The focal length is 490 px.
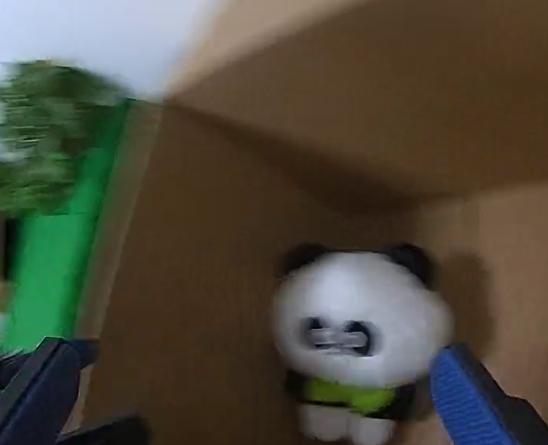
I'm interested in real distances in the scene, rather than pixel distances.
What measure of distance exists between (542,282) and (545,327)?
37 millimetres

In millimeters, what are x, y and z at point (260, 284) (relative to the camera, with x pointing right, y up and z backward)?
(-12, -56, -433)

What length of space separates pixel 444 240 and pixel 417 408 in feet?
0.501

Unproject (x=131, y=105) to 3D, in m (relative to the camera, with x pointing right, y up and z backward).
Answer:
(-0.338, 0.277, -1.103)

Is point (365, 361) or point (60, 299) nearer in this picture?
point (365, 361)

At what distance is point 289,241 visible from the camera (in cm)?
45.5

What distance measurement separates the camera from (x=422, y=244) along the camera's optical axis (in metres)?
0.443

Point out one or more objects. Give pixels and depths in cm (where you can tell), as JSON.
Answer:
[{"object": "plant", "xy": [30, 149]}, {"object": "green partition", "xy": [53, 275], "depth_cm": 108.1}]

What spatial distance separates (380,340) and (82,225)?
861 millimetres

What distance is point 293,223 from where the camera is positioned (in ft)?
1.505

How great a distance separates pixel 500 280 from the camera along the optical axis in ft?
1.238

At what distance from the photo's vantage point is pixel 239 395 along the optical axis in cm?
41.2

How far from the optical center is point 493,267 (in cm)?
38.7

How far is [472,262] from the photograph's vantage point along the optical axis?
40.2cm

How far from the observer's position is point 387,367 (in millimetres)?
357

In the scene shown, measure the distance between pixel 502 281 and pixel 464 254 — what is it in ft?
0.151
